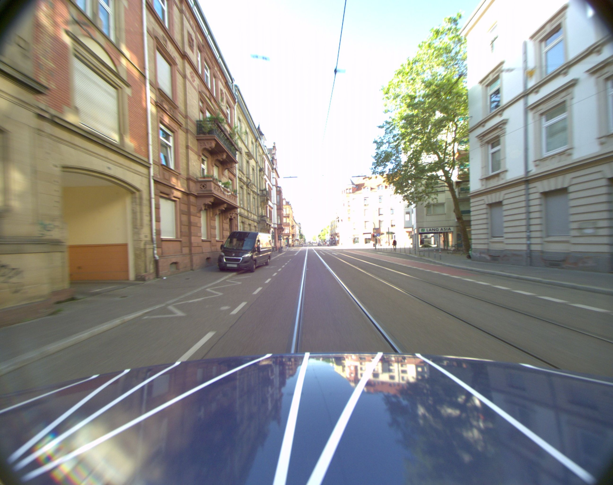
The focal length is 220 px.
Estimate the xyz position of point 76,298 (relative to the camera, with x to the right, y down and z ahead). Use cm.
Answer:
(-667, 153, 620)

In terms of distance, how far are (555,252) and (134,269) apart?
18.5m

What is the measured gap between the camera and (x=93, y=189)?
912 cm

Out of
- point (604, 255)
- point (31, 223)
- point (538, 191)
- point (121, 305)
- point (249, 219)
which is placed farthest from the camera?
point (249, 219)

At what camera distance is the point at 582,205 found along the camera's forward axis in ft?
28.1

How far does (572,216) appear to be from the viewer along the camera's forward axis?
887 centimetres

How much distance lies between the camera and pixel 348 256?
23145 millimetres

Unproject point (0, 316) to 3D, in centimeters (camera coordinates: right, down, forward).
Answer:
(-588, 137, 412)

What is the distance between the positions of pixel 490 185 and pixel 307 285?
12.8 meters

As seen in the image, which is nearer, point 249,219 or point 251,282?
point 251,282

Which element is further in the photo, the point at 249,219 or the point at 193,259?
the point at 249,219

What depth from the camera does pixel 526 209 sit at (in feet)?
35.1

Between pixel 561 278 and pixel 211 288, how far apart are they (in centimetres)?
1351

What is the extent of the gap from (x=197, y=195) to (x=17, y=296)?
370 inches

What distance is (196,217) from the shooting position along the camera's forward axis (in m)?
13.1

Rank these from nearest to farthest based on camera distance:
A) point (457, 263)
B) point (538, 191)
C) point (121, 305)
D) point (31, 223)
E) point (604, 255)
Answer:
point (31, 223), point (121, 305), point (604, 255), point (538, 191), point (457, 263)

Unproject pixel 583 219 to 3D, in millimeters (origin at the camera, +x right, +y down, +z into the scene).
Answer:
(10940, -1016, 8545)

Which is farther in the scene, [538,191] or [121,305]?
[538,191]

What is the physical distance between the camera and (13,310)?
4297mm

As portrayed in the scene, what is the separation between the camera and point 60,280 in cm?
599

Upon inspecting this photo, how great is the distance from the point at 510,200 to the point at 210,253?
18.1m

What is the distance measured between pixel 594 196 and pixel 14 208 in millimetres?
17369

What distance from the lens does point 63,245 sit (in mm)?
6174
